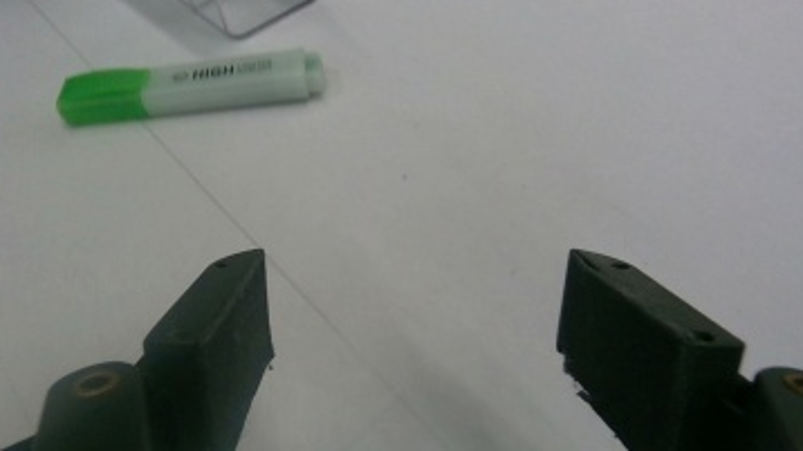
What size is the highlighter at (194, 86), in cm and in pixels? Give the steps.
Actual size ≈ 12.1 cm
Edges: (58, 101), (324, 73)
Apparent size = sqrt((324 - 58)^2 + (101 - 73)^2) = 267 px
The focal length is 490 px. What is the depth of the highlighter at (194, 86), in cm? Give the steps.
Depth = focal length * actual size / apparent size = 490 * 12.1 / 267 = 22.2 cm
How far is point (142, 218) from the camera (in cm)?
19.5
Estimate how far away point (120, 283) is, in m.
0.180
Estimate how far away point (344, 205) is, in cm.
19.3
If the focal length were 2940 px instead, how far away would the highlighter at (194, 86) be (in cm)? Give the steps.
Depth = focal length * actual size / apparent size = 2940 * 12.1 / 267 = 133.2 cm
